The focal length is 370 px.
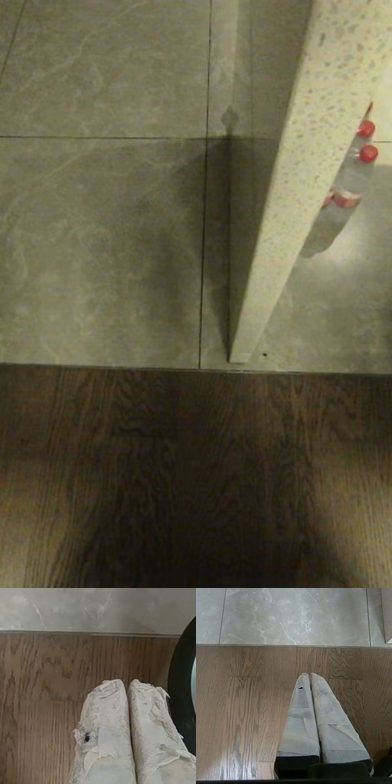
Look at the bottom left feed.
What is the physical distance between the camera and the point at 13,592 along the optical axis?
2.374 ft

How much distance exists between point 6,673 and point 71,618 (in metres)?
0.162

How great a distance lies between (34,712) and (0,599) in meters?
0.236

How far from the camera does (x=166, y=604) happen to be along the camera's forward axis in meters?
0.715

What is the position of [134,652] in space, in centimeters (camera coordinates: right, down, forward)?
(6.7, -6.1, 68.9)

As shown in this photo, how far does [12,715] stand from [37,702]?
0.171ft

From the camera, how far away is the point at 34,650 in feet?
2.274

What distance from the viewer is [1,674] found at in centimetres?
68.2

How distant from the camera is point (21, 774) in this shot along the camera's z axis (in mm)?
635

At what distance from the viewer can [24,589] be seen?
725 millimetres

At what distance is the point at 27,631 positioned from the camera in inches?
27.67

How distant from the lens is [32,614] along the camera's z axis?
71.1 cm

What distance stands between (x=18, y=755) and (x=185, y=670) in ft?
1.328

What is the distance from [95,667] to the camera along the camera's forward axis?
0.683 m

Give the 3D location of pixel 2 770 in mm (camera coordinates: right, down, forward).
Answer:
(-170, 150, 638)

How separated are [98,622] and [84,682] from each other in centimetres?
12.0

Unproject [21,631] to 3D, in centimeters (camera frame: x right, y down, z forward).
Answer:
(-14.7, -10.3, 70.3)
